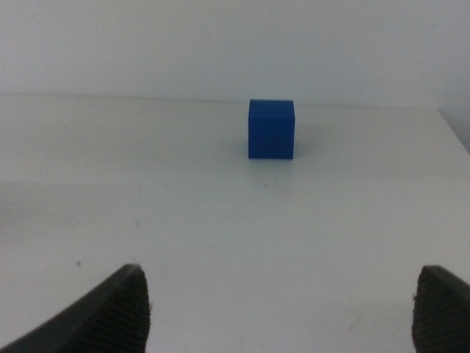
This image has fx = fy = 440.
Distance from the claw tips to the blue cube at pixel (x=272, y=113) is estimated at 14.7 in.
